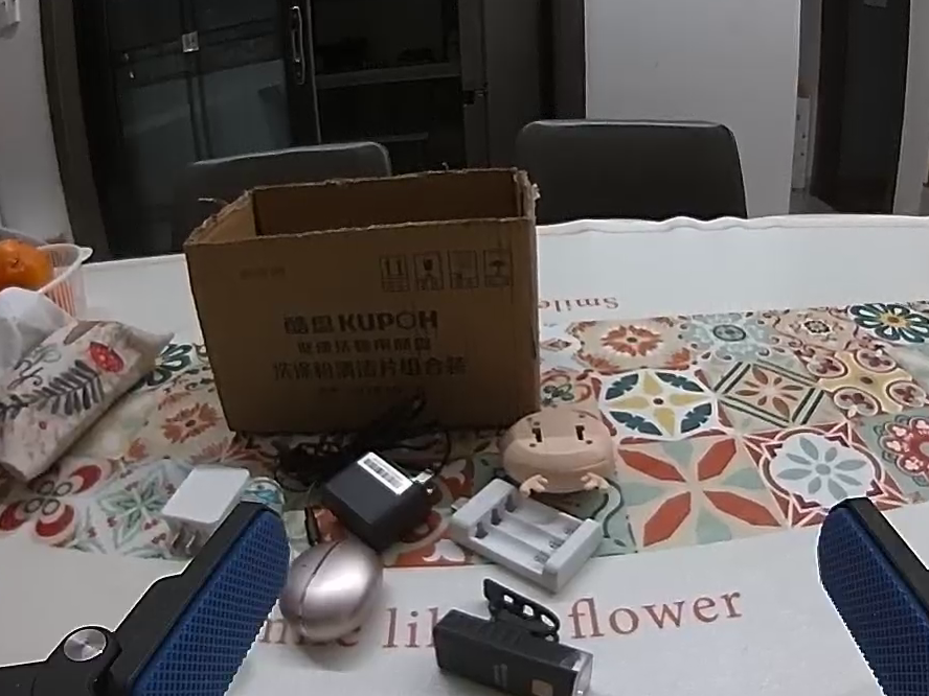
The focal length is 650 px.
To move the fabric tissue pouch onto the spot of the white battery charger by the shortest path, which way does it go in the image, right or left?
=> right
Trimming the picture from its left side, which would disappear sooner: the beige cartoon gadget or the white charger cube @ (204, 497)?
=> the white charger cube
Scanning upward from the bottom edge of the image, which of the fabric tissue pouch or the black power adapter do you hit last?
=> the fabric tissue pouch
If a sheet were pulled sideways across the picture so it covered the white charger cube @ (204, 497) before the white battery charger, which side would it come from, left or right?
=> left
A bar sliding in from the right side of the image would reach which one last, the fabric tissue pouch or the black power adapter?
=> the fabric tissue pouch
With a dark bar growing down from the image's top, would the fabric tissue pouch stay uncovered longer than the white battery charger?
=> no
